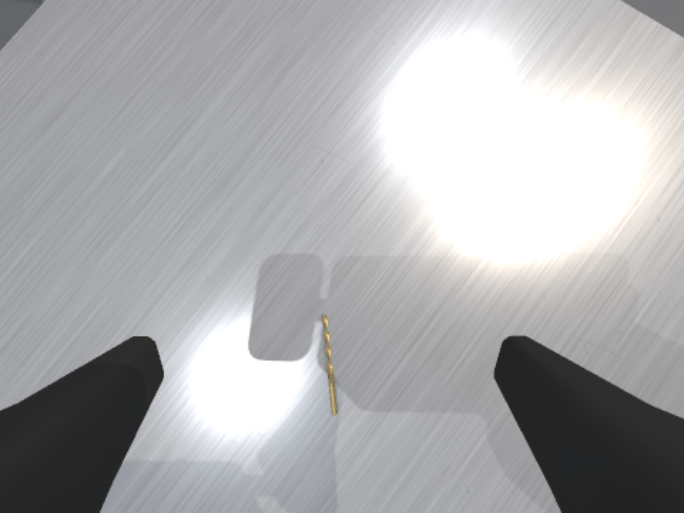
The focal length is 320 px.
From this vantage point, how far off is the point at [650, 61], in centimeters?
about 19.8 centimeters
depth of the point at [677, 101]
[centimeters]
about 19.6 centimeters
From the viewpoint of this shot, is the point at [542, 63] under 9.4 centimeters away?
no
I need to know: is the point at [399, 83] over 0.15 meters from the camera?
yes
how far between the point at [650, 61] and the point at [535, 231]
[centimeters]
about 12.1 centimeters
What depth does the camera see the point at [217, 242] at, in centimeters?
about 18.0 centimeters
